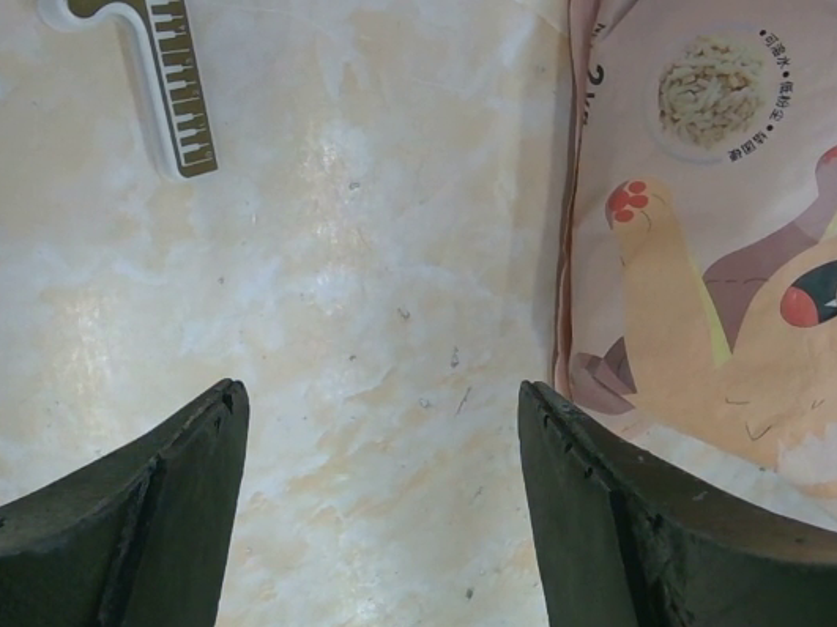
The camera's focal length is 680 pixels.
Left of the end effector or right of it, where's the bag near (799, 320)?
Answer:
right
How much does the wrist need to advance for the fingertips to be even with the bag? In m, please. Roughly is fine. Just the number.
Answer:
0.08
